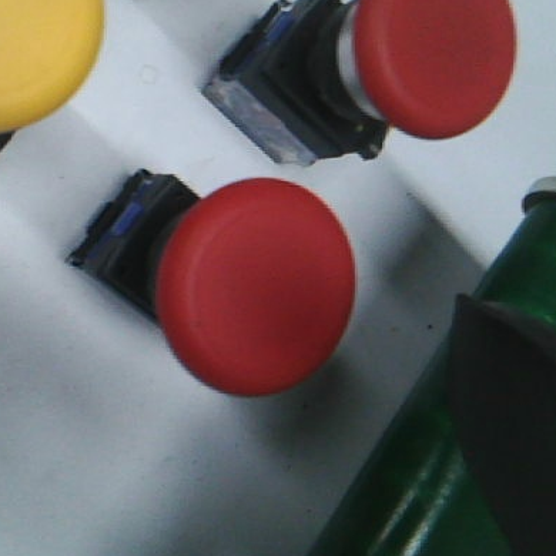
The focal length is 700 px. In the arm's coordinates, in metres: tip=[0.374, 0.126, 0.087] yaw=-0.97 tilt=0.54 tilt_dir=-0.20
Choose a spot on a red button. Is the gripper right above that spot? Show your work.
Red button: at (255, 282)
Spot straight below the gripper: (200, 386)
Gap right in the image ≈ 0.010 m
Gap up in the image ≈ 0.018 m
Image right, in the arm's axes = (cos(yaw), sin(yaw)) = (cos(-0.97), sin(-0.97)) = (0.565, -0.825)
Image up, in the arm's axes = (-sin(yaw), cos(yaw)) = (0.825, 0.565)
Move = gap right · image right + gap up · image up = 0.010 · (0.565, -0.825) + 0.018 · (0.825, 0.565) = (0.020, 0.002) m
Target = tip + move = (0.374, 0.126) + (0.020, 0.002) = (0.394, 0.128) m
Distance to move = √(0.020² + 0.002²) = 0.02010 m
Lined up (within 0.02 m)? 0.02010 ≥ 0.02, so no
